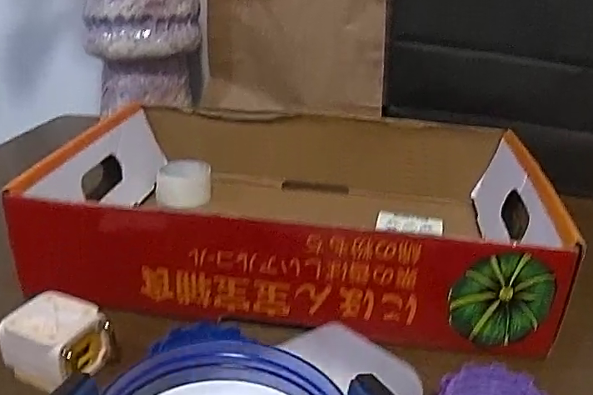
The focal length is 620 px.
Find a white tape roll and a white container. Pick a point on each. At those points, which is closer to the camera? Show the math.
White tape roll: pixel (183, 182), depth ≈ 50.3 cm
White container: pixel (348, 356), depth ≈ 26.3 cm
Compare the depths: 26.3 < 50.3
Closer to the camera: white container
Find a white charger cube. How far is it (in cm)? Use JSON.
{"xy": [54, 337], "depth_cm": 29.0}
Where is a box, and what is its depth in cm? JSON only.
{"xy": [290, 285], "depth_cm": 33.2}
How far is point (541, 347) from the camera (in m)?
0.313
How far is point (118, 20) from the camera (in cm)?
62.3
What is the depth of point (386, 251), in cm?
30.9
